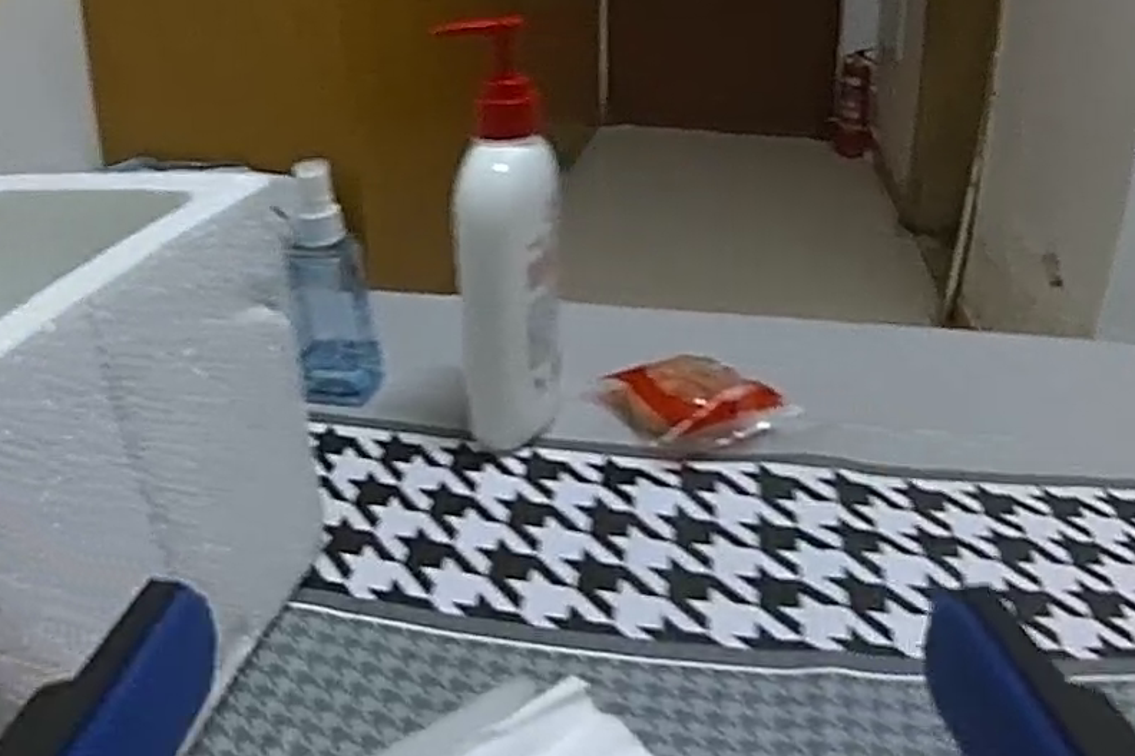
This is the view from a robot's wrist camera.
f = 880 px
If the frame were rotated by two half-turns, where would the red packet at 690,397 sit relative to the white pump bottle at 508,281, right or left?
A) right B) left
A) right
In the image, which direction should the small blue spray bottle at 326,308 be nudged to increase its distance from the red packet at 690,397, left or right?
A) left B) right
A) left
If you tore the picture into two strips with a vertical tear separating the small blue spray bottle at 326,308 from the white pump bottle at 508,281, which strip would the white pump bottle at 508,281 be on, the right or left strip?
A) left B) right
B) right
